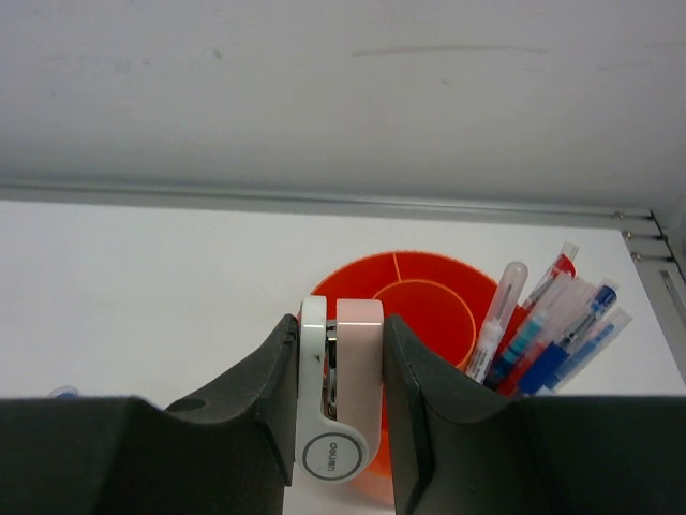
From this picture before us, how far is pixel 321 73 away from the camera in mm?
407

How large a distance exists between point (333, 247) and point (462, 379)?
0.34 meters

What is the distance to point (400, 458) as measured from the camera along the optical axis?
0.11m

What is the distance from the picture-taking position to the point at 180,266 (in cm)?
41.2

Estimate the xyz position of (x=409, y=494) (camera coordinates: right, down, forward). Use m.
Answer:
(0.014, 0.052, 0.093)

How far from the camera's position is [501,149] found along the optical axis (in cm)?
44.4

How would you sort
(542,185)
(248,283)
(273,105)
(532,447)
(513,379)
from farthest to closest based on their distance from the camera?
(542,185) > (273,105) > (248,283) > (513,379) > (532,447)

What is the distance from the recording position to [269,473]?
8.7cm

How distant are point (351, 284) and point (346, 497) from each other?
0.469 feet

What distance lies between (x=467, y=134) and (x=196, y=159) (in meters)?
0.31

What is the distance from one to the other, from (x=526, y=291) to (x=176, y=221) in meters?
0.36

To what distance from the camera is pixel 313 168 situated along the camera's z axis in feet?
1.59

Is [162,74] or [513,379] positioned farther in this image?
[162,74]

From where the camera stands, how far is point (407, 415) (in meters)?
0.09

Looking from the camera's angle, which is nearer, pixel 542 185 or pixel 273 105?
pixel 273 105

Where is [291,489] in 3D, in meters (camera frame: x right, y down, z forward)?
(-0.039, 0.157, 0.286)

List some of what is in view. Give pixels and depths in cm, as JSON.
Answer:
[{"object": "orange tub", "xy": [429, 315], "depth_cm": 25.5}, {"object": "pens", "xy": [547, 334], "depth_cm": 20.8}]

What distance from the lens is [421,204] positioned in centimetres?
48.4
